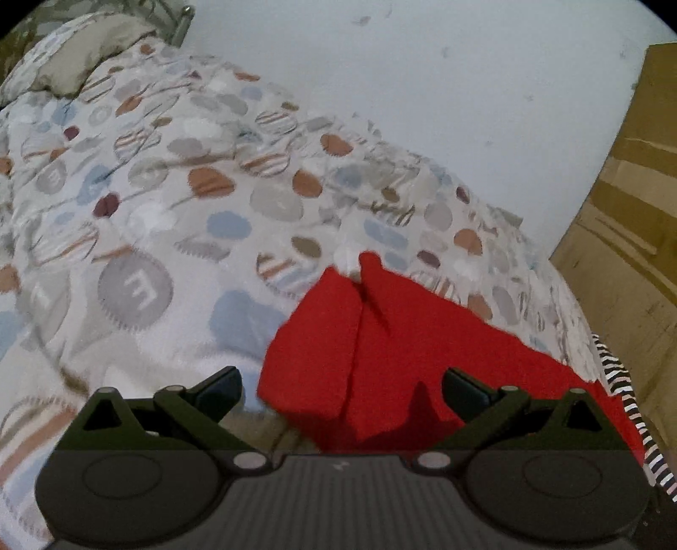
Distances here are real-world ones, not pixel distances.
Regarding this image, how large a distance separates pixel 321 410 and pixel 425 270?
0.292 m

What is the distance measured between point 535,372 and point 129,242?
1.487 feet

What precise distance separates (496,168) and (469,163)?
0.467 feet

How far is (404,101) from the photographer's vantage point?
1206 millimetres

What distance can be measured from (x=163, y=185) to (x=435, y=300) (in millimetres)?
334

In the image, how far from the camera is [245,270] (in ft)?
0.867

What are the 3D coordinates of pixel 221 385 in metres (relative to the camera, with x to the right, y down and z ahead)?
(-0.048, 0.037, 0.116)

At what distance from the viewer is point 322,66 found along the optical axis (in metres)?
1.170

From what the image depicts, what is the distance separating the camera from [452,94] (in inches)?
45.31

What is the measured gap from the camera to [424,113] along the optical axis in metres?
1.219

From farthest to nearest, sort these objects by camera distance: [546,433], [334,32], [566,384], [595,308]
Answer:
1. [334,32]
2. [595,308]
3. [566,384]
4. [546,433]

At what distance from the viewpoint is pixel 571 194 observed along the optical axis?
123.6cm

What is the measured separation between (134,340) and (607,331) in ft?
4.380

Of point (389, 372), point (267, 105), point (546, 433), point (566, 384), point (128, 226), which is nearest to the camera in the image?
point (546, 433)

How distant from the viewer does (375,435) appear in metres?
0.177

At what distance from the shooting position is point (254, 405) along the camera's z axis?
18.2 centimetres

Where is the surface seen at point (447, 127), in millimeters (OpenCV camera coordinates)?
(481, -755, 1230)

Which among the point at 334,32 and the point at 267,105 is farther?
the point at 334,32

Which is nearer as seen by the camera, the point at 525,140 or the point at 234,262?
the point at 234,262

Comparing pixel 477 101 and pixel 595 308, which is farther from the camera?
pixel 477 101

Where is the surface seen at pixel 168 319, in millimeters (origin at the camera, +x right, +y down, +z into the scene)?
(-122, 18, 197)

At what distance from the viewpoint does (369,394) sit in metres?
0.202

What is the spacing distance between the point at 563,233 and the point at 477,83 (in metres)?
0.880
